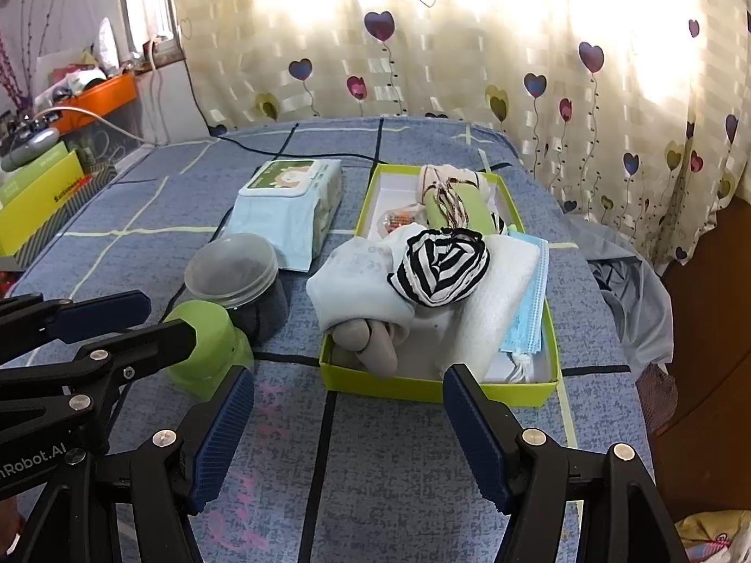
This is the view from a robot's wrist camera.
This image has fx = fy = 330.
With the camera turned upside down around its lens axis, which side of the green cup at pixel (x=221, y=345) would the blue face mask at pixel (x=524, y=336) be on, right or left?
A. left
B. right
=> A
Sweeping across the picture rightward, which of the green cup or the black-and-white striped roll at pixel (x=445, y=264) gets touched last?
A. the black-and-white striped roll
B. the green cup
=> A
